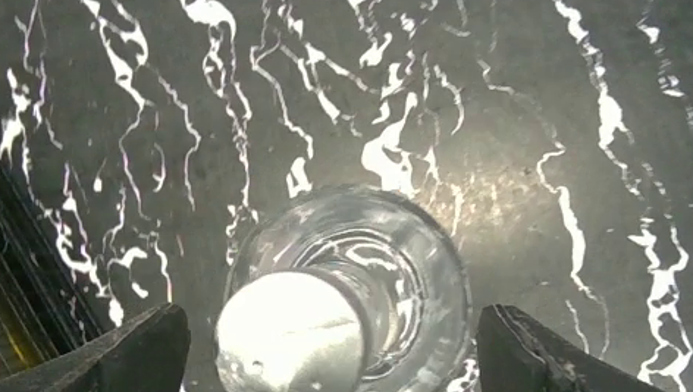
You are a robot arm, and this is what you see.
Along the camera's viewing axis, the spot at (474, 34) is 36.7 cm out.
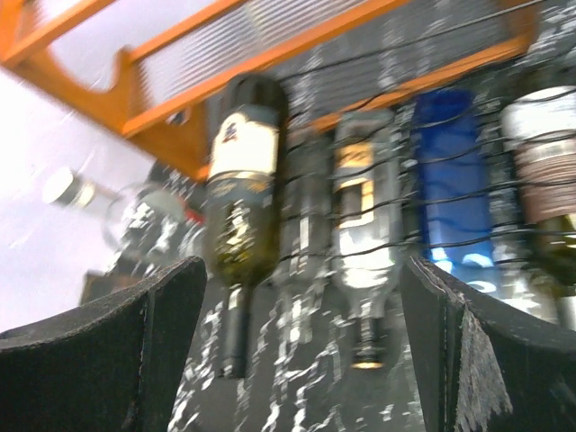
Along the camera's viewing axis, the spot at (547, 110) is 33.3 cm out.
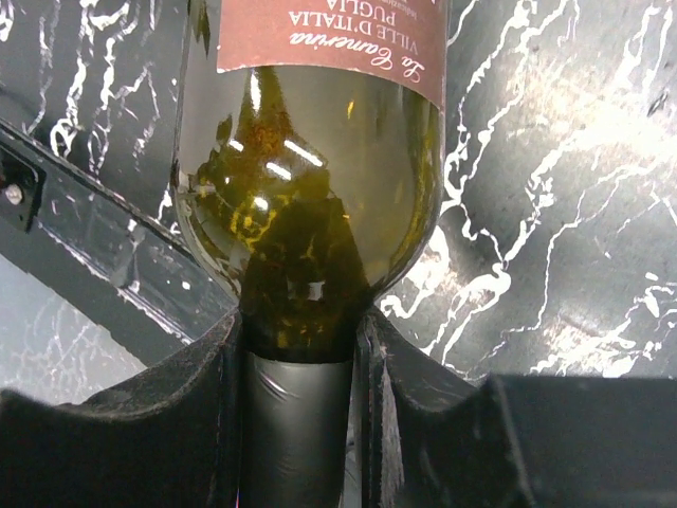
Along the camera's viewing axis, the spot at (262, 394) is 11.2 cm out.
